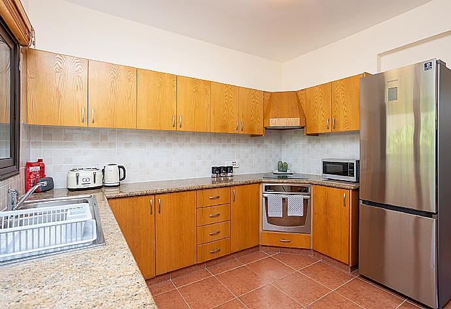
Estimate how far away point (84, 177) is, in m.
2.34
